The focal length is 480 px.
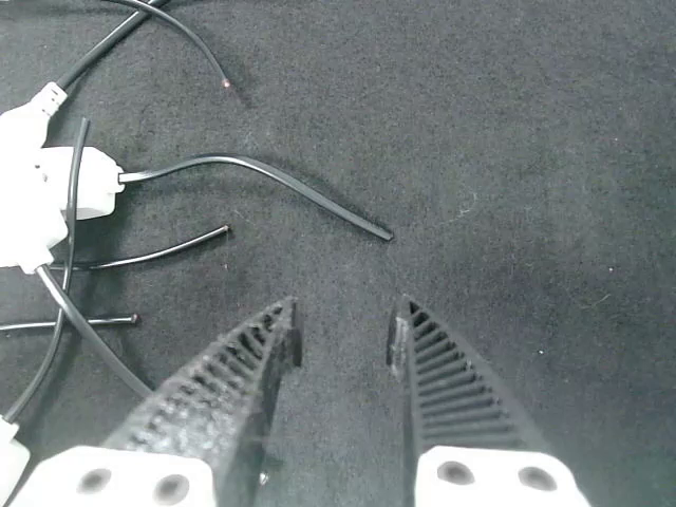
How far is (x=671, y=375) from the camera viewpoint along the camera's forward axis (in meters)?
0.178

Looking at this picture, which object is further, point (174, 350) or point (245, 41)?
point (245, 41)

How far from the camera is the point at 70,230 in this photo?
8.25 inches

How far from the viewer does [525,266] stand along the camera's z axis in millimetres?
193

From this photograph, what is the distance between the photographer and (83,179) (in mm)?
208

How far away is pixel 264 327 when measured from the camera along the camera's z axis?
4.56 inches

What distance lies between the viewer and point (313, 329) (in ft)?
0.654

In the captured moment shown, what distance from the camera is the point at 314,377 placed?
196mm

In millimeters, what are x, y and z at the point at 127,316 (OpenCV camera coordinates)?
(-90, 31, 211)

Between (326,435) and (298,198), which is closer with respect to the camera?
(326,435)

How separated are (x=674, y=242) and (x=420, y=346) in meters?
0.133

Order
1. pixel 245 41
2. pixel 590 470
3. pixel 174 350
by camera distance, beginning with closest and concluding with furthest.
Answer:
pixel 590 470, pixel 174 350, pixel 245 41

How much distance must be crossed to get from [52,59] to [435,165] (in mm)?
199

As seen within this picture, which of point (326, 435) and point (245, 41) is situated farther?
point (245, 41)

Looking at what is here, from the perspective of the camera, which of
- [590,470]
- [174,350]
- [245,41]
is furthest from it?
[245,41]

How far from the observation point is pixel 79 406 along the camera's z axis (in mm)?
207

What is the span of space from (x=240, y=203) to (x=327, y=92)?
6.5 cm

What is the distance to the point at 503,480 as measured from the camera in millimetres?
81

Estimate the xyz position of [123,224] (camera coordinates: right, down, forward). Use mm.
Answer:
(-96, -10, 220)

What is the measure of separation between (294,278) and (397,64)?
107 mm

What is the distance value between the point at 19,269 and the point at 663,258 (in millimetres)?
276

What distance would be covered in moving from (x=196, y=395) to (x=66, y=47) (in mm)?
228

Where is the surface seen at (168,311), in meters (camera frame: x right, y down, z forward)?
(-0.071, 0.028, 0.209)
